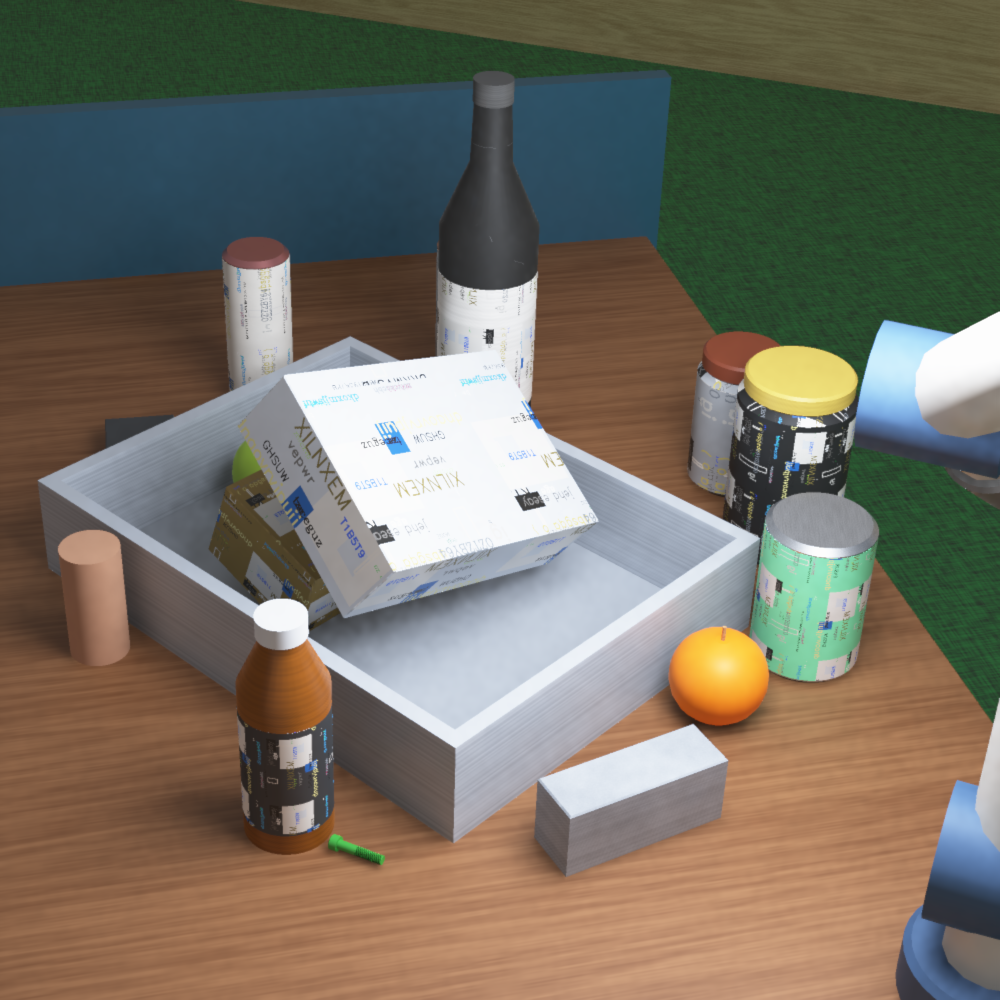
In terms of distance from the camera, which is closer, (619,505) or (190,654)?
(190,654)

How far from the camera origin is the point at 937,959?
98.9 cm

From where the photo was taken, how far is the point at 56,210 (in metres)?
1.655

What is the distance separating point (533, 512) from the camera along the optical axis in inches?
48.43

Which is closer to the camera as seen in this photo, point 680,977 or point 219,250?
point 680,977

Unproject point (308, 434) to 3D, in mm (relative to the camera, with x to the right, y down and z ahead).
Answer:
(-119, -41, 1141)

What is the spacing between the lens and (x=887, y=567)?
248.1 centimetres

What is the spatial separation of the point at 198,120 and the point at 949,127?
8.255ft

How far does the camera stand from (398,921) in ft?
3.434

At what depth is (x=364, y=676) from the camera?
3.645ft

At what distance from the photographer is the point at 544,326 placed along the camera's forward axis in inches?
65.01

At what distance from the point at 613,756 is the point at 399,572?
17.0 cm

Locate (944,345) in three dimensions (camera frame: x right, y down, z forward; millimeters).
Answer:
(240, -84, 996)

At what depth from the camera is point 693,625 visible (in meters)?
1.225

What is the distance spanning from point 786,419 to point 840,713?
8.20 inches

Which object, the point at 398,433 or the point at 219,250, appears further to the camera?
the point at 219,250

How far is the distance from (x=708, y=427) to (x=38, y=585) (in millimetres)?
507
